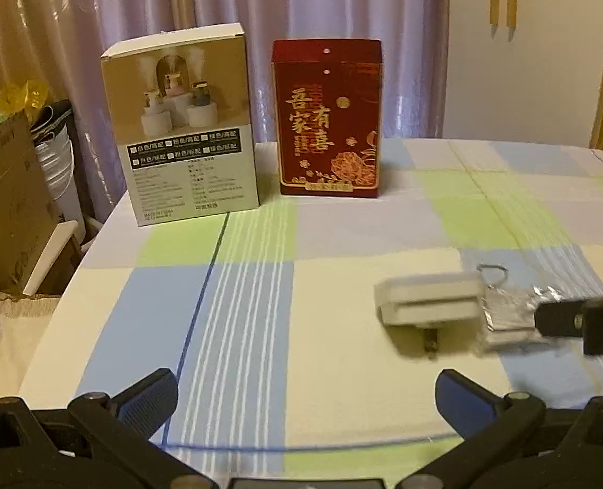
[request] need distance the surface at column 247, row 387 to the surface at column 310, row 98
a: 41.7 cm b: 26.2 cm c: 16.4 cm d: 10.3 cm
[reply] b
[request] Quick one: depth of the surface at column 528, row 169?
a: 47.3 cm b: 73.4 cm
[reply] a
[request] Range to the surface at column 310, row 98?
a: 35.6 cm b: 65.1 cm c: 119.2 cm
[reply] a
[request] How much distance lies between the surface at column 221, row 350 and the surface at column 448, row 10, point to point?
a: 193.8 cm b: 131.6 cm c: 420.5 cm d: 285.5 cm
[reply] b
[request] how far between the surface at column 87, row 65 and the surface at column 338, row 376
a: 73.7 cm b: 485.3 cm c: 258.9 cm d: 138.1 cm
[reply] d
